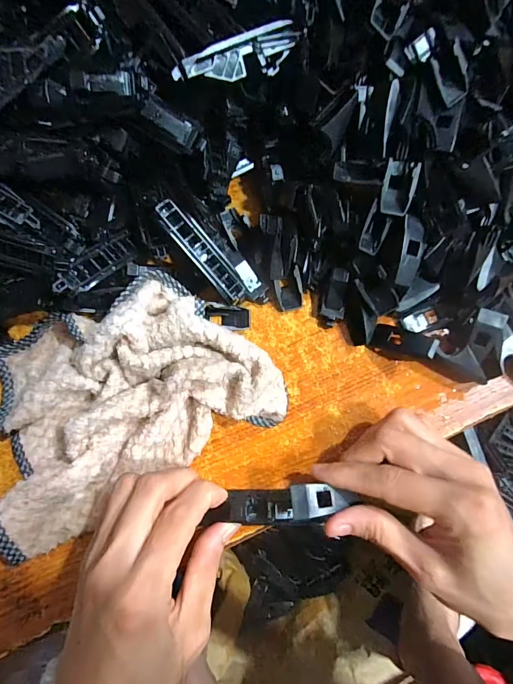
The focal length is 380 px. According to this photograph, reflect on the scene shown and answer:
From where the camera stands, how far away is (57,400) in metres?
0.236

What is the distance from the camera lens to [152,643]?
16.1 centimetres

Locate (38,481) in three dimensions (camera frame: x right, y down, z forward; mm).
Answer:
(-123, 79, 212)

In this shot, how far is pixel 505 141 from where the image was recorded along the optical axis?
228 millimetres

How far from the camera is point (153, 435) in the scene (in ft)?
0.746

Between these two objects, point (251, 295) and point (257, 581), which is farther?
point (257, 581)

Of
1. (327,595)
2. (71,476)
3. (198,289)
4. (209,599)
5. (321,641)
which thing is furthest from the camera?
(327,595)

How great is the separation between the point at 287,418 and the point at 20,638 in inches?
7.74

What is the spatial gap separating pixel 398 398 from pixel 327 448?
5.7 centimetres

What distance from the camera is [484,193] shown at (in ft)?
0.753

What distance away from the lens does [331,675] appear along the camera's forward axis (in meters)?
0.454

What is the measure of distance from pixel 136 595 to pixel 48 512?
0.287 ft

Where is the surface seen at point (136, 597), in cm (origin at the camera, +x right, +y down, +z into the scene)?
(-5.1, 10.8, 15.9)

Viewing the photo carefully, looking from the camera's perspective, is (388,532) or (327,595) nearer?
(388,532)

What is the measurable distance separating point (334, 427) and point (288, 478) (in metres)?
0.043

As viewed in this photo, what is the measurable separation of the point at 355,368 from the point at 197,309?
0.112m

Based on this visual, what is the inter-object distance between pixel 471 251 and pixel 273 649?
0.555 m

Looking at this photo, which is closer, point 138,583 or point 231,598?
point 138,583

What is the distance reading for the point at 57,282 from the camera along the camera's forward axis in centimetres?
21.5

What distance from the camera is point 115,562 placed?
0.171 meters

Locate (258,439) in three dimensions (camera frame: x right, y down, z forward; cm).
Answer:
(0.1, 6.3, 24.1)

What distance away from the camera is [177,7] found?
0.215m

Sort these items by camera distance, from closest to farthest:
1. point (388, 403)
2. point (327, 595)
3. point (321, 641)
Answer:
point (388, 403)
point (321, 641)
point (327, 595)
